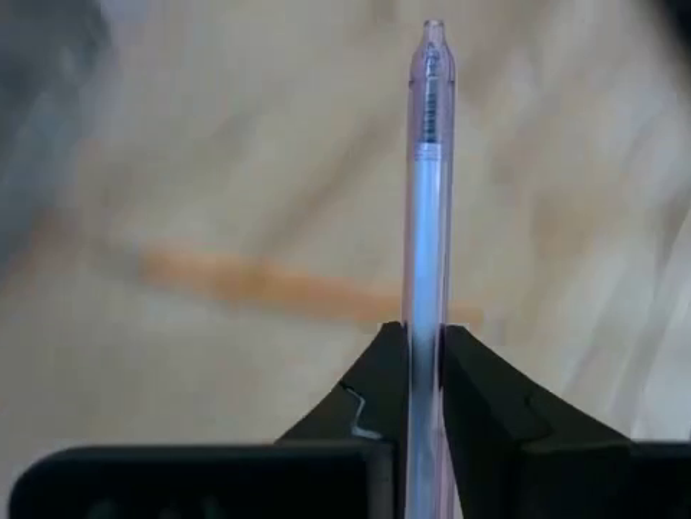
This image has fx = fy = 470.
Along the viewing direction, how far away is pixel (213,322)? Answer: 6.8 inches from the camera.
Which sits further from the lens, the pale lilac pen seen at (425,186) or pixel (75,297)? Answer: That would be pixel (75,297).
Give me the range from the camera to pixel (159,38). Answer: I'd estimate 7.0 inches.
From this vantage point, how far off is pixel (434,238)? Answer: About 3.4 inches from the camera.
